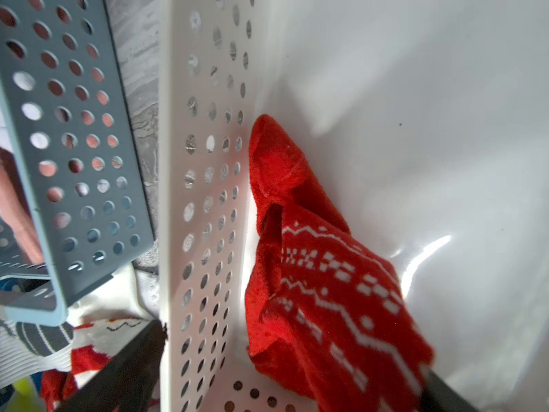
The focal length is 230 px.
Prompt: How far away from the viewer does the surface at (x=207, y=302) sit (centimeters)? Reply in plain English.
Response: In this image, the depth of the surface at (x=207, y=302) is roughly 14.2cm.

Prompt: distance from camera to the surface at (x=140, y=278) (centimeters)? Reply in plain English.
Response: The surface at (x=140, y=278) appears at a camera distance of 21.7cm.

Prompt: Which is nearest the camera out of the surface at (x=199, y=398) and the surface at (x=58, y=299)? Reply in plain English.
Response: Between the surface at (x=58, y=299) and the surface at (x=199, y=398), the nearer to the camera turns out to be the surface at (x=58, y=299).

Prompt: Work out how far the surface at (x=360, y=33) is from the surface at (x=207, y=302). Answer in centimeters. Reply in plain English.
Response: A straight line from the surface at (x=360, y=33) to the surface at (x=207, y=302) would be 17.4cm long.

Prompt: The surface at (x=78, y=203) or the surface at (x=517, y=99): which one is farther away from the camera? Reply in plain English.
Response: Of the surface at (x=78, y=203) and the surface at (x=517, y=99), the more remote from the camera is the surface at (x=78, y=203).

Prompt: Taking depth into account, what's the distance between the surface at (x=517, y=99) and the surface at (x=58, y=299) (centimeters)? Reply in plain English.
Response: The distance of the surface at (x=517, y=99) from the surface at (x=58, y=299) is about 26.6cm.

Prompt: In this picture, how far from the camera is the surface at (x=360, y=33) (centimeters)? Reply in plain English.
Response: In this image, the depth of the surface at (x=360, y=33) is roughly 13.2cm.

